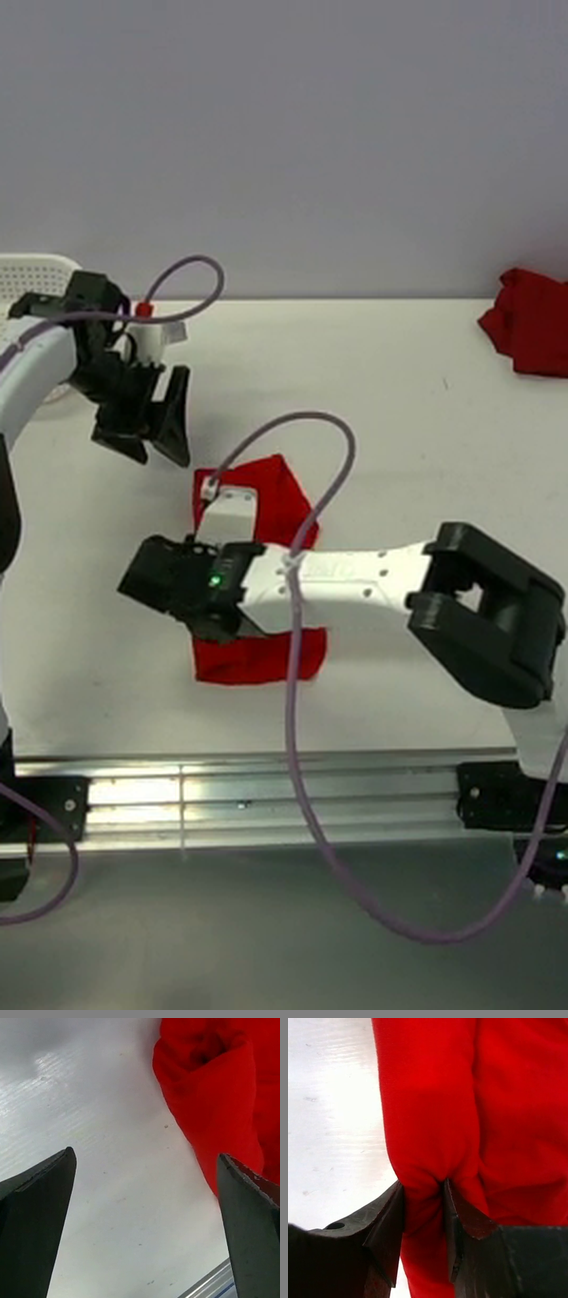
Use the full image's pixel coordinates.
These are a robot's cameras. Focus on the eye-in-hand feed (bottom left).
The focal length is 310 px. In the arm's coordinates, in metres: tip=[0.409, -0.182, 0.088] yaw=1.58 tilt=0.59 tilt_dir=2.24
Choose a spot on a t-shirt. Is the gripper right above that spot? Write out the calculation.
T-shirt: pixel (236, 1081)
Going straight down, the gripper lands at: (97, 1097)
Offset right in the picture ≈ 0.087 m
Offset up in the picture ≈ 0.008 m
Picture right, in the arm's axes = (cos(yaw), sin(yaw)) = (cos(1.58), sin(1.58)) = (-0.009, 1.000)
Picture up, in the arm's axes = (-sin(yaw), cos(yaw)) = (-1.000, -0.009)
Move = offset right · picture right + offset up · picture up = 0.087 · (-0.009, 1.000) + 0.008 · (-1.000, -0.009) = (-0.009, 0.087) m
New position = tip + move = (0.409, -0.182) + (-0.009, 0.087) = (0.400, -0.095) m
Length of the move = √((-0.009)² + 0.087²) = 0.087 m
Lined up (within 0.02 m)? 0.087 ≥ 0.02, so no
